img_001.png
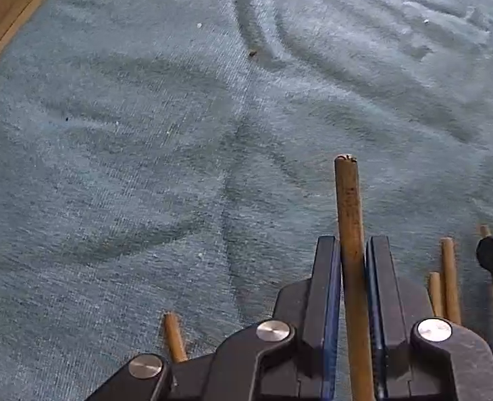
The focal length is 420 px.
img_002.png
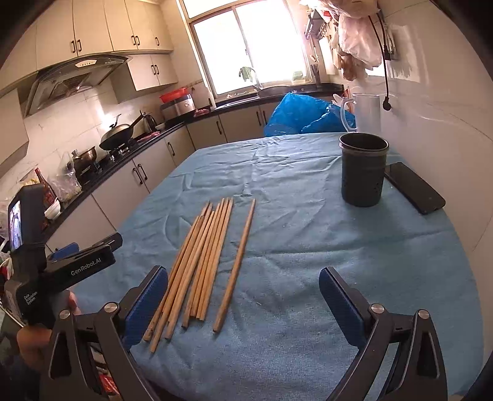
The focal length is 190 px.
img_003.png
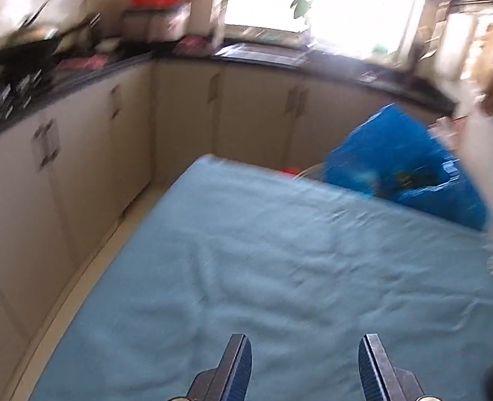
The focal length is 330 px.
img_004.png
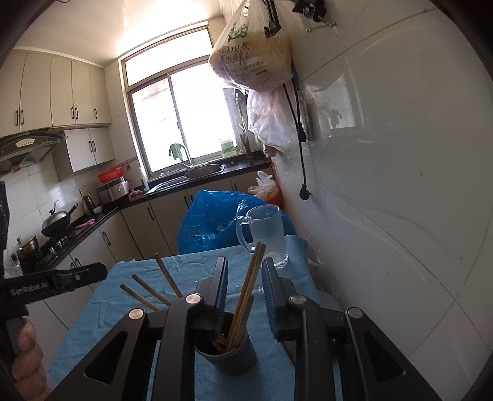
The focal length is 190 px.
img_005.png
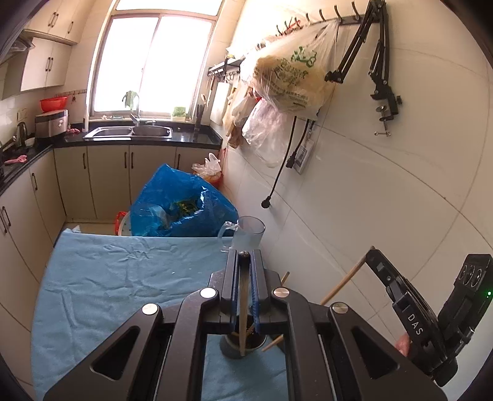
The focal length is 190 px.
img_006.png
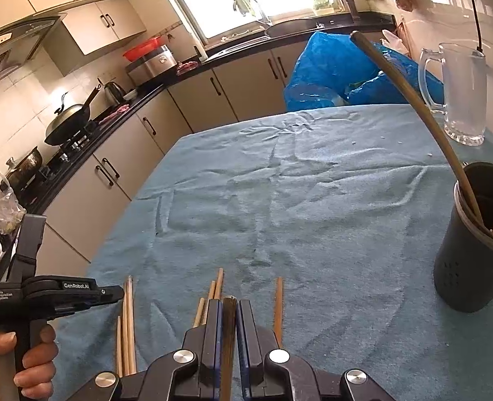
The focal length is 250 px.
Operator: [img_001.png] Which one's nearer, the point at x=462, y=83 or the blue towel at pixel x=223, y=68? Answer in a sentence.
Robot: For the point at x=462, y=83 versus the blue towel at pixel x=223, y=68, closer to the camera is the blue towel at pixel x=223, y=68.
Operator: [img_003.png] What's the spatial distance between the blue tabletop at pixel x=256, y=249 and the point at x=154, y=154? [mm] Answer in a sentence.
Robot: The estimated distance from the point at x=154, y=154 to the blue tabletop at pixel x=256, y=249 is 1477 millimetres.
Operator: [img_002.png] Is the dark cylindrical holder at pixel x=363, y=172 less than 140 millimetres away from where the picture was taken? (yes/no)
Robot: No
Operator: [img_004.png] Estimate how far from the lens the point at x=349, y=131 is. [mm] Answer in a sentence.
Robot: Measured from the camera, the point at x=349, y=131 is 286 millimetres away.
